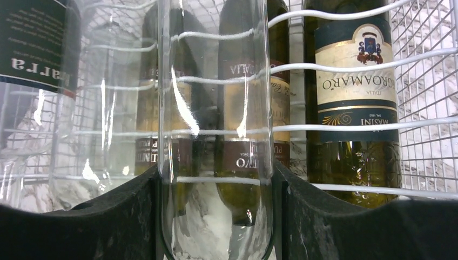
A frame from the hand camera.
The distance from the fingertips to the wine bottle at [350, 98] is 0.113 metres.
